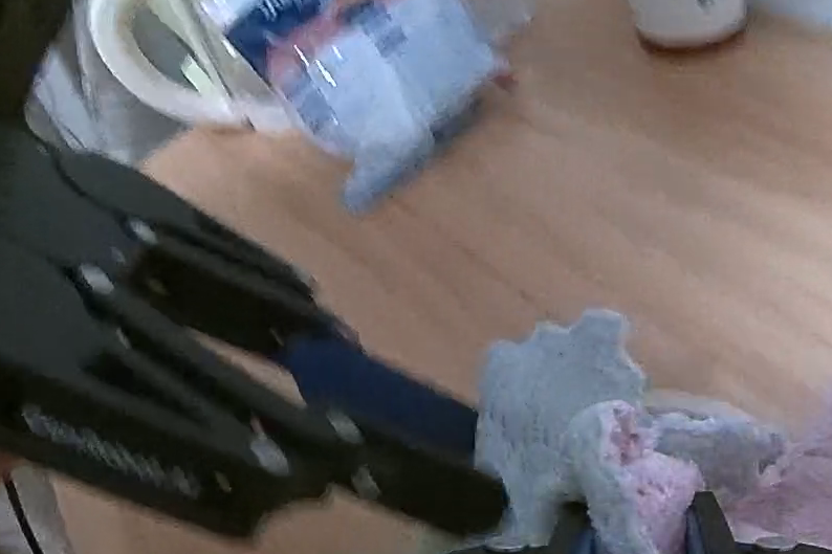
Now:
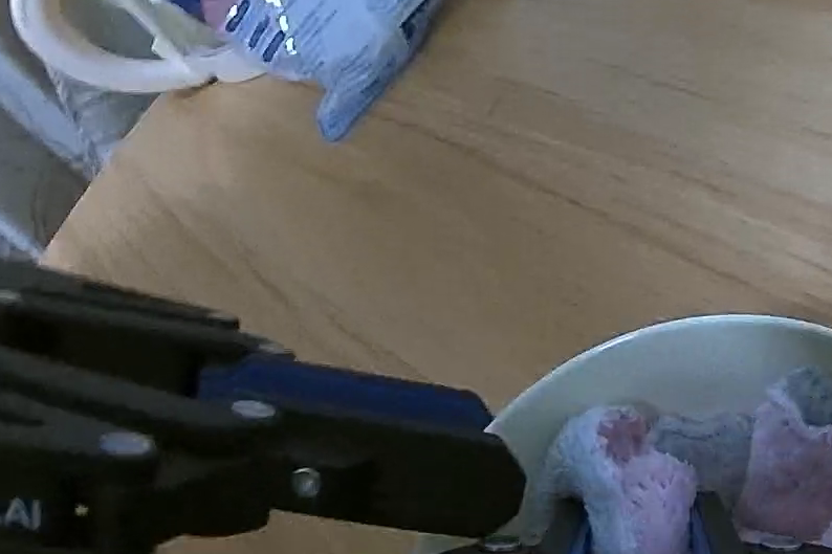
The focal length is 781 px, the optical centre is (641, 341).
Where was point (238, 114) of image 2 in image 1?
[267, 166]
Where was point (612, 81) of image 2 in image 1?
[602, 219]
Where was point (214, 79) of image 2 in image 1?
[250, 126]
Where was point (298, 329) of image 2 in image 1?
hidden
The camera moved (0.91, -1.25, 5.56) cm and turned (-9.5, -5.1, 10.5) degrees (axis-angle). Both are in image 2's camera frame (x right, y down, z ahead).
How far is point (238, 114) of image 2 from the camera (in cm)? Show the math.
In image 1: (267, 166)
Lens distortion: too large to triangulate
Depth ~ 38.7 cm
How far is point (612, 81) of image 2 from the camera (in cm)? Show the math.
In image 1: (602, 219)
Lens distortion: too large to triangulate
Depth ~ 28.6 cm
